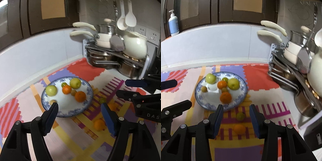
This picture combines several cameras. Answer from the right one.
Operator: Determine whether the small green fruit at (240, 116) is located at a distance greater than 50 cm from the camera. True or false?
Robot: False
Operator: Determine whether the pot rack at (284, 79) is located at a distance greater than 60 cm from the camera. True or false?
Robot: False
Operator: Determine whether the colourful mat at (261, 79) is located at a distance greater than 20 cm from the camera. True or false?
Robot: True
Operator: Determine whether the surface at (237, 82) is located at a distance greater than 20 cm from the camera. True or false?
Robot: True
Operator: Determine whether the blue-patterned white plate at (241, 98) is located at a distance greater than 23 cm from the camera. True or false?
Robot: True
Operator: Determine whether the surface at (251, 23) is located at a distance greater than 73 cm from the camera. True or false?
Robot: False
